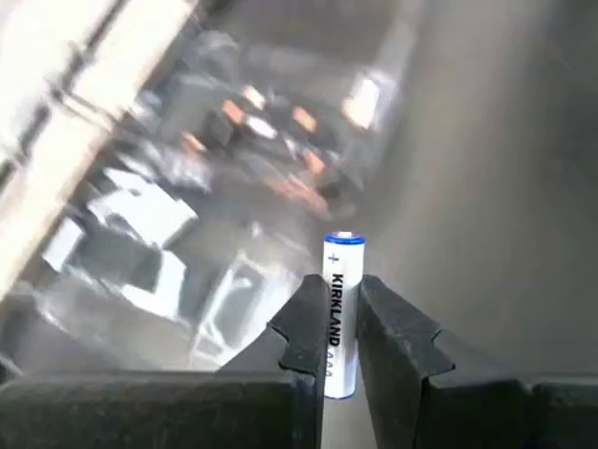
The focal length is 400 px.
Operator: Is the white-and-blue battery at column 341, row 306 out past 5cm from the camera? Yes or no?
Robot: Yes.
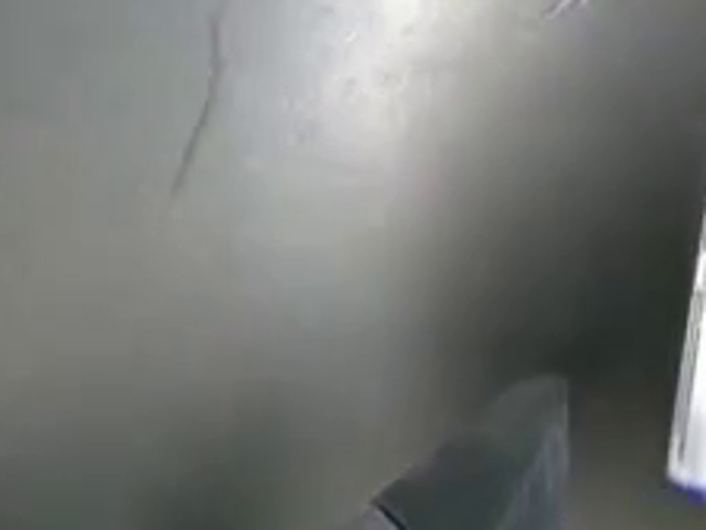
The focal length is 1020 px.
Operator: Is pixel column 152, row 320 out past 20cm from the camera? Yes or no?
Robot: No.
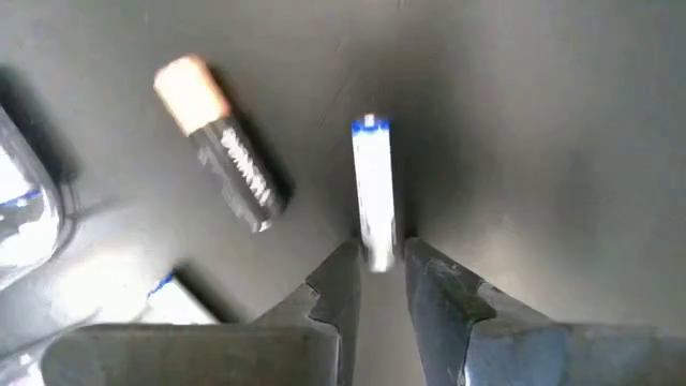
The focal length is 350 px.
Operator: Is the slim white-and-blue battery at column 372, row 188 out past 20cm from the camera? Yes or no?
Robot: No.
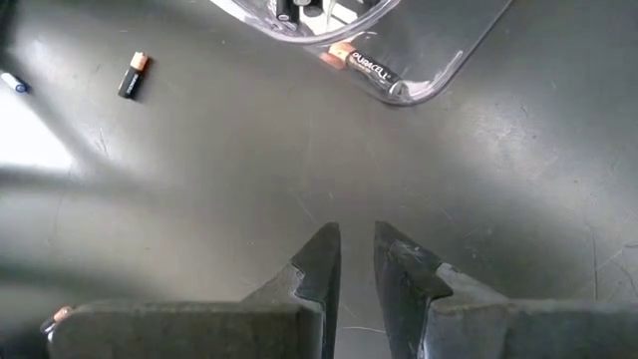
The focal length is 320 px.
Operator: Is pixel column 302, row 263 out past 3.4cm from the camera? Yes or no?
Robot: Yes.
